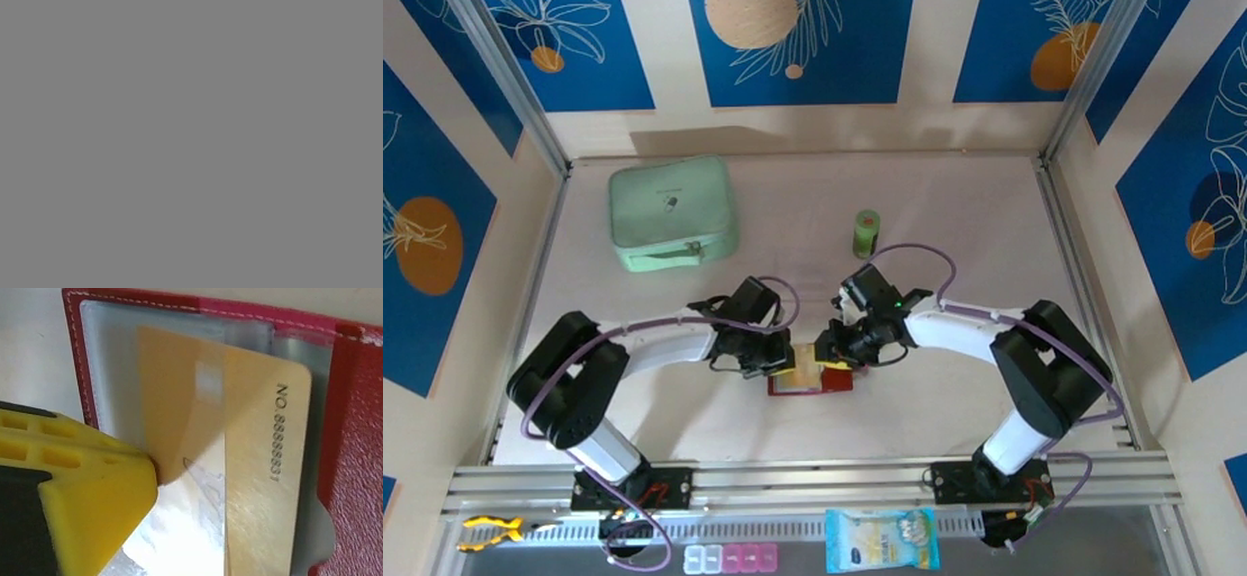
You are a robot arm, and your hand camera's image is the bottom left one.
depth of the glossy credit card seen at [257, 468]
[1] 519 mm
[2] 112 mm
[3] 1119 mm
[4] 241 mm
2

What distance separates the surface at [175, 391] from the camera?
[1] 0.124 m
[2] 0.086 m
1

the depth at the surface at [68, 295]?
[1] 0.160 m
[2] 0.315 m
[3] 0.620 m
1

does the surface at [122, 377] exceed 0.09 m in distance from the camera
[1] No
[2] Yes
2

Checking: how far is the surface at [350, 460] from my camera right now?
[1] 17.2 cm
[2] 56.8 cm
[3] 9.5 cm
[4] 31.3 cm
3

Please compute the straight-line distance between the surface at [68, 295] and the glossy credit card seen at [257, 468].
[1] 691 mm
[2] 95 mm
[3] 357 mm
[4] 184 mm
2

